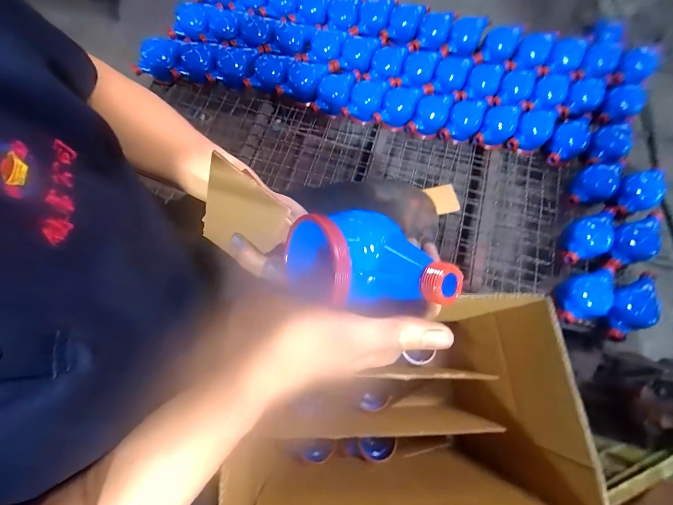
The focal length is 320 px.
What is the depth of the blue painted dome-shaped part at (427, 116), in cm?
81.1
